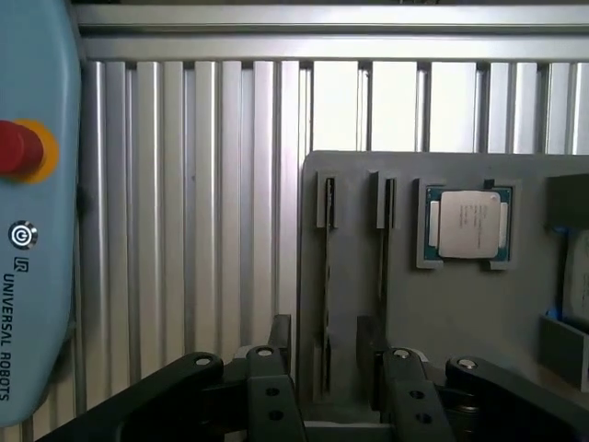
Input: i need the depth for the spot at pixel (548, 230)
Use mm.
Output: The camera is 237 mm from the spot at pixel (548, 230).
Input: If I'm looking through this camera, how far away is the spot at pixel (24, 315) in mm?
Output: It's roughly 216 mm from the lens.
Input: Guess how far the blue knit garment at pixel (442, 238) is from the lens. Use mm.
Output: I can't tell, because I don't see any blue knit garment.
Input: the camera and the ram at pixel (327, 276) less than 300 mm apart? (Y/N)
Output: Y
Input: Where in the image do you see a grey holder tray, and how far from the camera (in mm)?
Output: (443, 312), 241 mm
